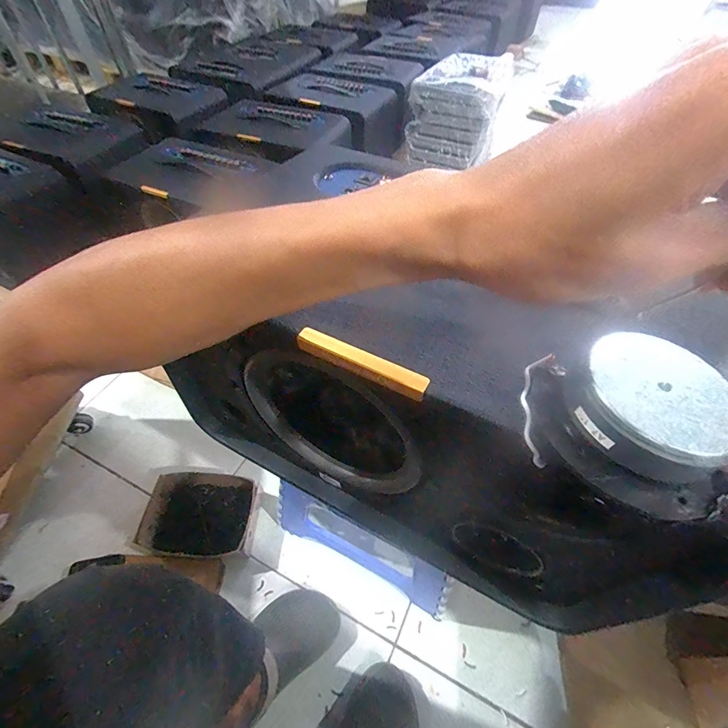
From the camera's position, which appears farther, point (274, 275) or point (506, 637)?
point (506, 637)

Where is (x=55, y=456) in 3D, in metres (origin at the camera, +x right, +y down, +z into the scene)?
(-0.610, 0.183, 0.752)

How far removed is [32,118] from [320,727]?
1603mm

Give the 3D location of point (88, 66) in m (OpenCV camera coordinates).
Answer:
(-1.390, -1.503, 1.920)

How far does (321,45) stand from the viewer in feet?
5.226

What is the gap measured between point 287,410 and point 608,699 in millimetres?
581

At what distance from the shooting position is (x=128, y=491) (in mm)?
755

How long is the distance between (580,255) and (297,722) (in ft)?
2.345

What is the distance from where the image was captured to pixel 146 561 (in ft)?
1.938

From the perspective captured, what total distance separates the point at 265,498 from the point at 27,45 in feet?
7.681

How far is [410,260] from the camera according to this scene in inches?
6.13

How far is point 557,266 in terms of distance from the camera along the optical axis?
128mm

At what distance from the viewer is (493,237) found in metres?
0.133

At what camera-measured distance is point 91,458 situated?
30.10 inches

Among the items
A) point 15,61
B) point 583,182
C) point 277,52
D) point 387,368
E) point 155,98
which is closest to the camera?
point 583,182

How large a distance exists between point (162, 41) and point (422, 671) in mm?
2233

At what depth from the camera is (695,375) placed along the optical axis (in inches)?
6.69

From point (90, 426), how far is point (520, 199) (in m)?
0.939

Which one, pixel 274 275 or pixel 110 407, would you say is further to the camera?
pixel 110 407

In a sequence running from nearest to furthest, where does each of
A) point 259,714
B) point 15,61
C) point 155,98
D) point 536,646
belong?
point 259,714 < point 536,646 < point 155,98 < point 15,61

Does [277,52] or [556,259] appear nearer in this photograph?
[556,259]

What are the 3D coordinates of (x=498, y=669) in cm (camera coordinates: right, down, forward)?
(20.5, 46.5, 57.9)

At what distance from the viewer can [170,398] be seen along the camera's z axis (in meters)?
0.859
